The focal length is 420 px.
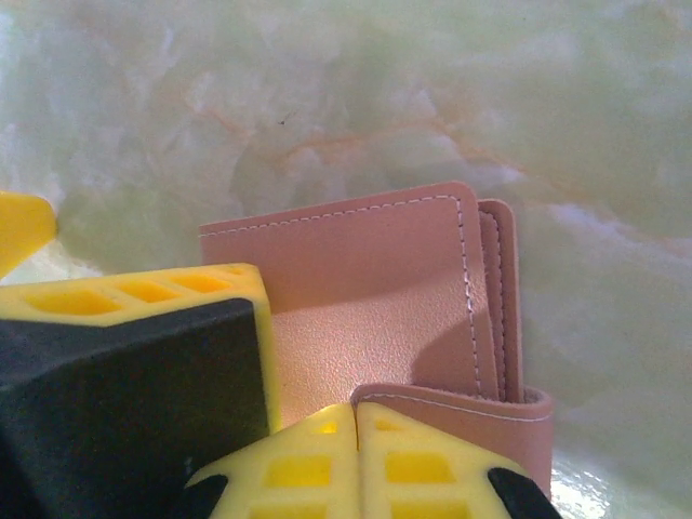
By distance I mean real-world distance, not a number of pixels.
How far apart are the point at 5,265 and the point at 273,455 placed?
0.418ft

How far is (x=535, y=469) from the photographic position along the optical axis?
8.7 cm

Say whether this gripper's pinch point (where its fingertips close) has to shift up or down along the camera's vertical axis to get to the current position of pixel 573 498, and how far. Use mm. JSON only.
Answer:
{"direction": "down", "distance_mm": 18}

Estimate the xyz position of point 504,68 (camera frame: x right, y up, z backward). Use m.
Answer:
(0.034, 0.042, -0.091)

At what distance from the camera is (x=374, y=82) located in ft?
0.335

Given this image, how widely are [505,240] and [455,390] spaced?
35mm

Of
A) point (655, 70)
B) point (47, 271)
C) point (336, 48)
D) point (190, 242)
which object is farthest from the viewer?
point (47, 271)

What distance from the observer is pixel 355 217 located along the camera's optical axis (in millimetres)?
97

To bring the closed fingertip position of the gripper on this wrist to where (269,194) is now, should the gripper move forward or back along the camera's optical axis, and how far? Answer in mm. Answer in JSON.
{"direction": "forward", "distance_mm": 23}

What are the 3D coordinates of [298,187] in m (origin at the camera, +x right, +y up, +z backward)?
(-0.013, 0.019, -0.113)

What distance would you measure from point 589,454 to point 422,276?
0.178 feet

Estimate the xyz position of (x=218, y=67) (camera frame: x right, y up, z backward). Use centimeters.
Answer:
(-3.7, 5.5, -11.9)

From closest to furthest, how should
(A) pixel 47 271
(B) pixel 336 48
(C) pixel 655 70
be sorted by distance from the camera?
(C) pixel 655 70
(B) pixel 336 48
(A) pixel 47 271

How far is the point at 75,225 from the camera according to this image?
0.148 meters

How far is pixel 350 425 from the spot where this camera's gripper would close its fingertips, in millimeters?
14

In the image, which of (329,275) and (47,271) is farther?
(47,271)

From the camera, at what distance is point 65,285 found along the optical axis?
0.065 meters

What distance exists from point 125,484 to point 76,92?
139 mm

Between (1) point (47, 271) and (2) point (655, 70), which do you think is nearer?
(2) point (655, 70)

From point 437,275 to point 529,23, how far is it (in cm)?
5.7

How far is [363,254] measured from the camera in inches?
3.83

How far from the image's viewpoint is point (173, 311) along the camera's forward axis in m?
0.062

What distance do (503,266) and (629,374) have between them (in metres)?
0.034

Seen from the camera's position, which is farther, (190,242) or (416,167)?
(190,242)

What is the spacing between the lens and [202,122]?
12.3cm

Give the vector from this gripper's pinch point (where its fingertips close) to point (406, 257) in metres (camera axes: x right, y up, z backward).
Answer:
(0.011, 0.037, -0.001)

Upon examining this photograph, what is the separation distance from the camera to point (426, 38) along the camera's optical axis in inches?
3.80
